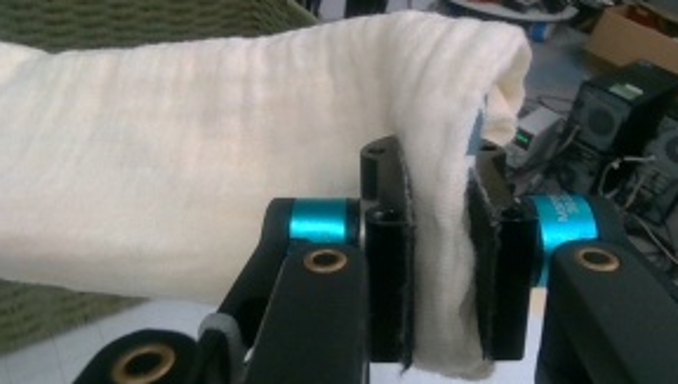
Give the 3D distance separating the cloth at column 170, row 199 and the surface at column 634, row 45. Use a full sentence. The cloth at column 170, row 199 and the surface at column 634, row 45 sit about 2.605 m from each other.
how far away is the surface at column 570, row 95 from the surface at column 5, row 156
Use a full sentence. Measured point to point, the surface at column 5, row 156 and the surface at column 570, row 95 are 2.414 m apart.
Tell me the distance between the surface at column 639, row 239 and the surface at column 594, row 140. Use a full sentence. Measured in 3D, the distance from the surface at column 639, row 239 to the surface at column 594, row 140 is 0.321 m.
